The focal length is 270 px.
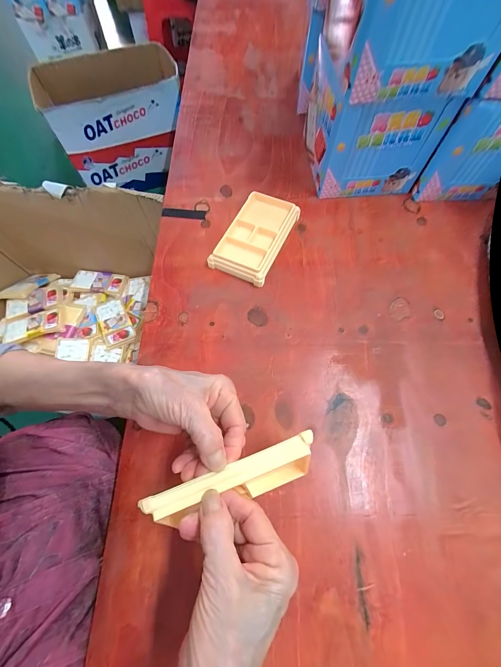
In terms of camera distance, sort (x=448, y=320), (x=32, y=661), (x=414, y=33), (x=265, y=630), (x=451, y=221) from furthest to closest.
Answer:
(x=451, y=221) → (x=448, y=320) → (x=414, y=33) → (x=32, y=661) → (x=265, y=630)

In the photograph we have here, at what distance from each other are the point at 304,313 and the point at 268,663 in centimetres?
32.3

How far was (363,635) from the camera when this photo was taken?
221mm

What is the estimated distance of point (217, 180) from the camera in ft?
1.474

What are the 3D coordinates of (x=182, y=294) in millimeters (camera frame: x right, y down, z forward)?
(-91, -53, 356)

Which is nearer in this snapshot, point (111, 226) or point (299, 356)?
point (299, 356)

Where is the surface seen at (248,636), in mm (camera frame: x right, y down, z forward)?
(-1, 167, 146)

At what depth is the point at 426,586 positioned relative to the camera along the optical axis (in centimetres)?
23.5

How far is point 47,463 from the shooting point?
291 mm

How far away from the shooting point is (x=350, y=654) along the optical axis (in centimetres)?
21.7

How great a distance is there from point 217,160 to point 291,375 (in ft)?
1.339

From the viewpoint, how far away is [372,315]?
0.344 metres

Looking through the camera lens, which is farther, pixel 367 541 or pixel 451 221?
pixel 451 221

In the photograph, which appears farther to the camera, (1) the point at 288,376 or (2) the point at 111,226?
(2) the point at 111,226

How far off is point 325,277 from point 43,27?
256.4 cm

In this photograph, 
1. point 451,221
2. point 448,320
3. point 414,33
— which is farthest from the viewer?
point 451,221

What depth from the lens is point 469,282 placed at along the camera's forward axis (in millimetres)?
363

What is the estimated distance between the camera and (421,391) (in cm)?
30.5

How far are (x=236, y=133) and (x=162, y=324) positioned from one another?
1.352 feet

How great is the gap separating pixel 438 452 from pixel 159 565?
29.4 centimetres

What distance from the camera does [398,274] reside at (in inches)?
14.60

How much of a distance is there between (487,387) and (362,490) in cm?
19.0

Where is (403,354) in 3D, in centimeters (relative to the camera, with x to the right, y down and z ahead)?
(18.6, 2.6, 32.3)
